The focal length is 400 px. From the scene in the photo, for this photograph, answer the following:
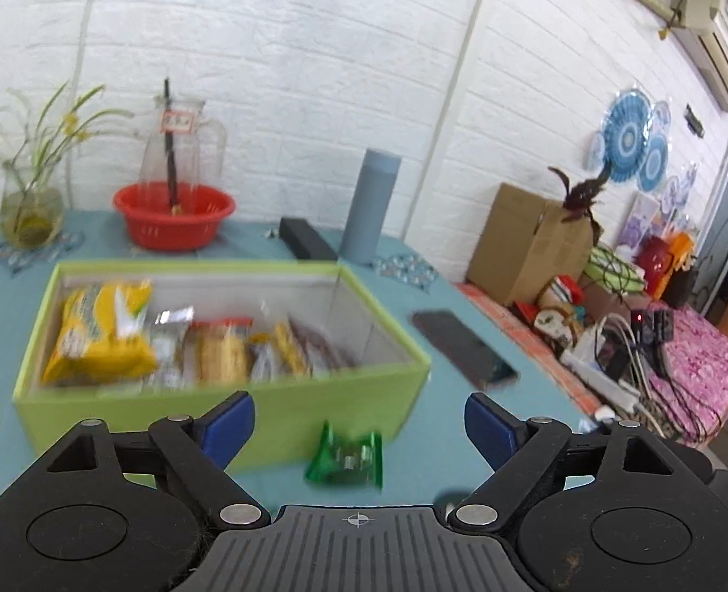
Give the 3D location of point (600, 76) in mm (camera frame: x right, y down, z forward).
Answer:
(634, -592, 818)

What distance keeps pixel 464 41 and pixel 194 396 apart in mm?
777

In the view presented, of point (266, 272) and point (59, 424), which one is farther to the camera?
point (266, 272)

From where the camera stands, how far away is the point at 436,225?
0.874 m

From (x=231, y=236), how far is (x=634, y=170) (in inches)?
48.52

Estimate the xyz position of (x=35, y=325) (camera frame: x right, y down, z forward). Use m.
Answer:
(-0.219, 0.019, 0.201)

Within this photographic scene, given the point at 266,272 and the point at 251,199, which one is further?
the point at 251,199

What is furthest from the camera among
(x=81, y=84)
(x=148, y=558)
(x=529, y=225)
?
(x=529, y=225)

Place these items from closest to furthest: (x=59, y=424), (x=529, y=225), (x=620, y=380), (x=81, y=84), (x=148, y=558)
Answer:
(x=148, y=558), (x=59, y=424), (x=81, y=84), (x=620, y=380), (x=529, y=225)

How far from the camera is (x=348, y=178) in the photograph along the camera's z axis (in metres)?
0.737

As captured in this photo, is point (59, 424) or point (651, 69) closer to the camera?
point (59, 424)

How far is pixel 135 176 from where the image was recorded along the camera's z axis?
0.574 metres

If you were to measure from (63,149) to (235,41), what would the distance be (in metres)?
0.313

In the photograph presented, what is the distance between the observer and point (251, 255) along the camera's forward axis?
1.884ft

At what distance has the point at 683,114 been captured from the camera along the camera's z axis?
1.036 m

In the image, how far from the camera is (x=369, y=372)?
26.5 centimetres

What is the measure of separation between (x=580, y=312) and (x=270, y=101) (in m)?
0.758

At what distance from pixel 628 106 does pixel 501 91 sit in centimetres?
53.3

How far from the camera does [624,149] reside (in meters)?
0.992

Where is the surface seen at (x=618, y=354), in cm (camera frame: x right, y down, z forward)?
(49.2, 11.1, 65.7)

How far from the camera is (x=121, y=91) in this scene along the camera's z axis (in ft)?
1.605

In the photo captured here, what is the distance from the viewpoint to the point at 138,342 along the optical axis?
0.241 metres

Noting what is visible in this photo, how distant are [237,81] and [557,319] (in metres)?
0.780
